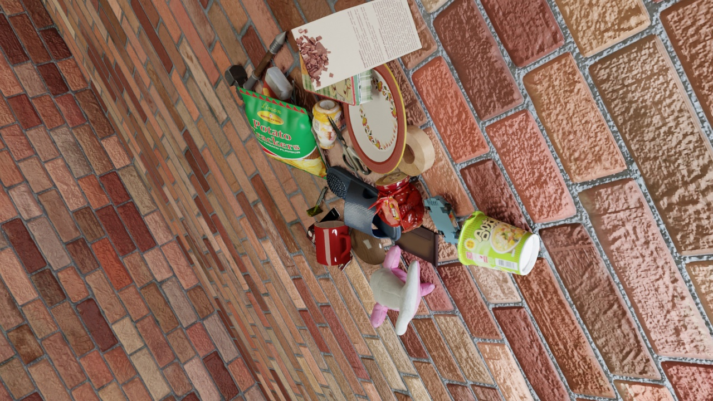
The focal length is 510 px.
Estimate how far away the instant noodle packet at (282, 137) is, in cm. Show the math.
Endpoints: (239, 88), (324, 177)
Actual size: about 29.3 cm
Size in pixels = sqrt((324 - 239)^2 + (177 - 88)^2) = 123 px
Distance from the camera = focal length * actual size / size in pixels = 510 * 29.3 / 123 = 121.5 cm
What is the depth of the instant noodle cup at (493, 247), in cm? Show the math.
Endpoints: (459, 233), (536, 261)
Actual size: about 13.7 cm
Size in pixels = sqrt((536 - 459)^2 + (261 - 233)^2) = 82 px
Distance from the camera = focal length * actual size / size in pixels = 510 * 13.7 / 82 = 85.2 cm
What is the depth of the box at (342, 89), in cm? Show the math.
Endpoints: (301, 73), (371, 90)
Actual size: about 13.9 cm
Size in pixels = sqrt((371 - 301)^2 + (90 - 73)^2) = 72 px
Distance from the camera = focal length * actual size / size in pixels = 510 * 13.9 / 72 = 98.5 cm
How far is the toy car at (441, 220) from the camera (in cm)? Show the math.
Endpoints: (430, 197), (455, 245)
Actual size: about 10.4 cm
Size in pixels = sqrt((455 - 430)^2 + (245 - 197)^2) = 54 px
Distance from the camera = focal length * actual size / size in pixels = 510 * 10.4 / 54 = 98.2 cm
